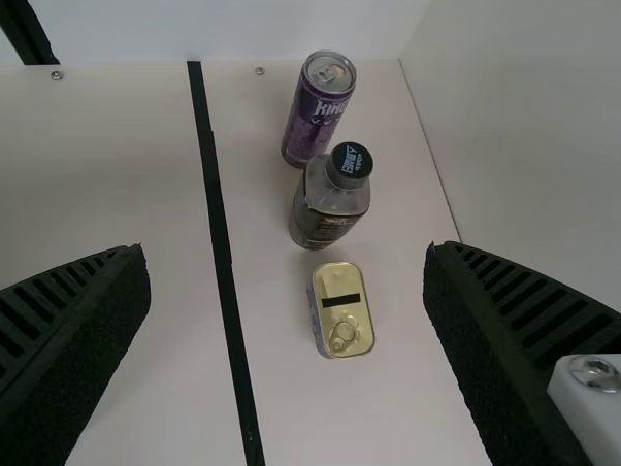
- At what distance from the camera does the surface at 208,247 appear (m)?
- 0.469 m
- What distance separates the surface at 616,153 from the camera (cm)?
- 33.1 cm
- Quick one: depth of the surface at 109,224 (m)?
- 0.456 m
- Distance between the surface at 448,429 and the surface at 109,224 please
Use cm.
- 44.6 cm
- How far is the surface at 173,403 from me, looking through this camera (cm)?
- 40.7 cm
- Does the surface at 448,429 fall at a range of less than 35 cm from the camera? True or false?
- false
